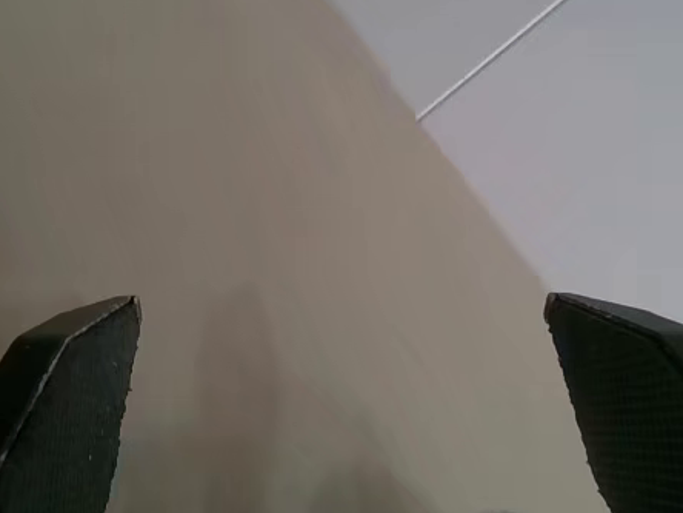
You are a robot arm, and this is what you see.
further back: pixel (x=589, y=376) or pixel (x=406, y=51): Pixel (x=406, y=51).
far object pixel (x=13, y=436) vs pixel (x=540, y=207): Pixel (x=540, y=207).
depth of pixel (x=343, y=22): 61.4 centimeters.
